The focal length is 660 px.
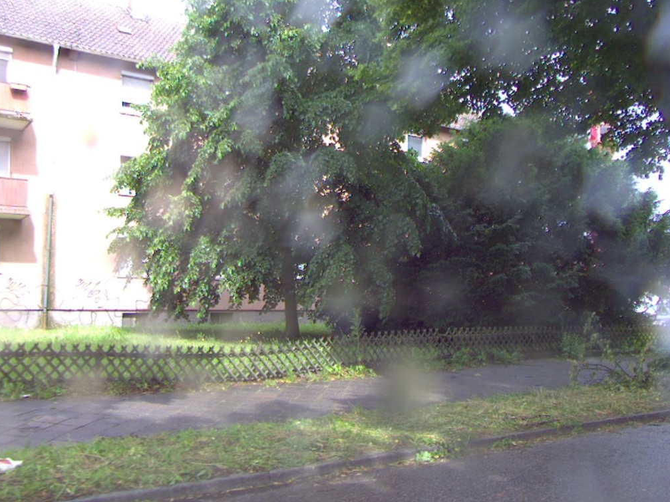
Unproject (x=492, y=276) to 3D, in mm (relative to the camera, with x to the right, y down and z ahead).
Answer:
(3696, 626, 16455)

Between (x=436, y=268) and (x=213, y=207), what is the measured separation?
231 inches

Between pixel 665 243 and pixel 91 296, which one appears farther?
pixel 91 296

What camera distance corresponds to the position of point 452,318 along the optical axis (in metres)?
16.6

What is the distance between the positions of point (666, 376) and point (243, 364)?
20.9 feet

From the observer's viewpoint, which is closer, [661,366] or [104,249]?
[661,366]

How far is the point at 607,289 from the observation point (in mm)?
19107

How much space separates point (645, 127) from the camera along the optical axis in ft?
51.2

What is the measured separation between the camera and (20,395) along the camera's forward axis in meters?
7.80

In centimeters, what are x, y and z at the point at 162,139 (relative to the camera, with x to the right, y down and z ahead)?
(-504, -311, 1873)

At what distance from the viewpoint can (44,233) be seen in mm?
20301

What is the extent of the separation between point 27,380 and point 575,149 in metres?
16.2

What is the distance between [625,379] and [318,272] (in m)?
5.89

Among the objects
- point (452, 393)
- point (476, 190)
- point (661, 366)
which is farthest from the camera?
point (476, 190)

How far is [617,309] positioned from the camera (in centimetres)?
1907

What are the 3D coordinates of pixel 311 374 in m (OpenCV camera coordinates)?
(-0.41, 1.95, 10.73)

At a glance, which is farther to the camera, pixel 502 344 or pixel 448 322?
pixel 448 322

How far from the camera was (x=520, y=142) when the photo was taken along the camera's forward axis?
66.7ft

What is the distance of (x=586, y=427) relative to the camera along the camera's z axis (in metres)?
8.09

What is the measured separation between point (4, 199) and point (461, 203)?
13290 millimetres

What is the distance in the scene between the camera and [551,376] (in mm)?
11476

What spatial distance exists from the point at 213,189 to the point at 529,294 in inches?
330

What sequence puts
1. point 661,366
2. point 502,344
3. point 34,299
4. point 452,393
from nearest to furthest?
point 452,393 < point 661,366 < point 502,344 < point 34,299
